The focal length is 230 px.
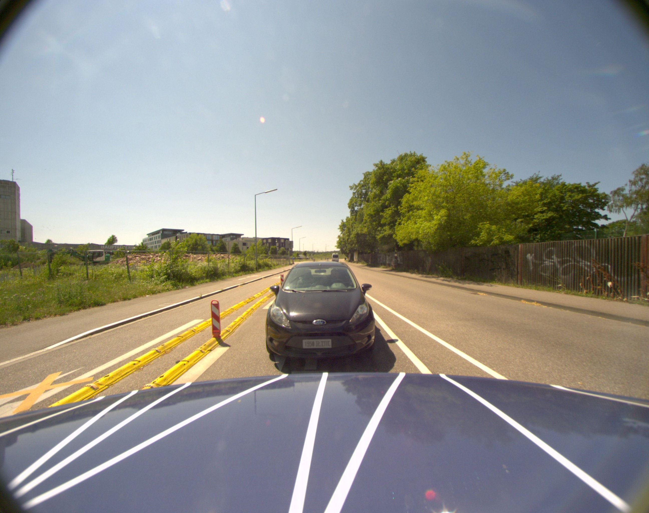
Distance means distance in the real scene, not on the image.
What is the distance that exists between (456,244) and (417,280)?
3986 millimetres

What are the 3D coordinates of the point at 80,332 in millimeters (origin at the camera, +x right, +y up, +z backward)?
(-5767, -1708, -5352)

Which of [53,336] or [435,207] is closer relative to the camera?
[53,336]

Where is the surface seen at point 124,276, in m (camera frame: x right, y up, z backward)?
(-12.11, -1.08, -13.71)

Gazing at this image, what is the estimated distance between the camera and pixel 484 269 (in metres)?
13.2

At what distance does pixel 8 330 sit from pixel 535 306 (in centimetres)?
1463

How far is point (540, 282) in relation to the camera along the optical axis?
32.8ft

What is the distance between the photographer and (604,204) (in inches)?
1687

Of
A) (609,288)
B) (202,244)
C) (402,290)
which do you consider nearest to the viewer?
(609,288)

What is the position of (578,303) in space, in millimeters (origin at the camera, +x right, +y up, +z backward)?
(8426, -1478, -7603)

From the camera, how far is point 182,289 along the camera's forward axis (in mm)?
11738

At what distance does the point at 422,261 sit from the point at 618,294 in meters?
12.9

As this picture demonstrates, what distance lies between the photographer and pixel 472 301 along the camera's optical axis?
873 cm

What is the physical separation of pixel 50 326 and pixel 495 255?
57.7 ft

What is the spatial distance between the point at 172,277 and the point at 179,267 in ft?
2.43

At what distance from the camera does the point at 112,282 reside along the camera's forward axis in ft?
39.7

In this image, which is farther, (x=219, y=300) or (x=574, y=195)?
(x=574, y=195)

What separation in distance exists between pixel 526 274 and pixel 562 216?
51511 millimetres

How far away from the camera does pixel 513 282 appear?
11.3 metres

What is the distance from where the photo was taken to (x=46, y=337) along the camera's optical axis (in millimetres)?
5023

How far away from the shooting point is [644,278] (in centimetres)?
671

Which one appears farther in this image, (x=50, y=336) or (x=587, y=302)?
(x=587, y=302)

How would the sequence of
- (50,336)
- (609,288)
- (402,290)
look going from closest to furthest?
(50,336) < (609,288) < (402,290)
